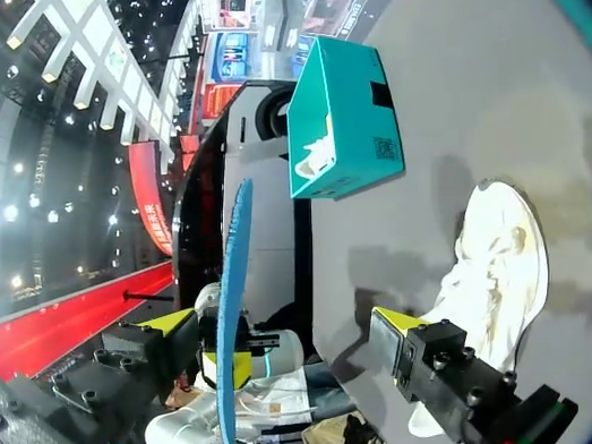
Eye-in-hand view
**Question:** Need depth of the point at <182, 114> from the camera. Report lengths in centimetres. A rough figure will do. Leave out the unit.
**Answer:** 585

**Question:** Need depth of the point at <257, 74> from the camera. Report lengths in centimetres. A rough figure will do. Leave out the unit.
**Answer:** 540

**Question:** Need depth of the point at <283, 264> from the camera. Report lengths in centimetres. A rough figure will do. Leave out the unit.
**Answer:** 266

**Question:** Need depth of the point at <213, 141> from the camera. Report lengths in centimetres. A rough figure will do. Leave out the unit.
**Answer:** 260

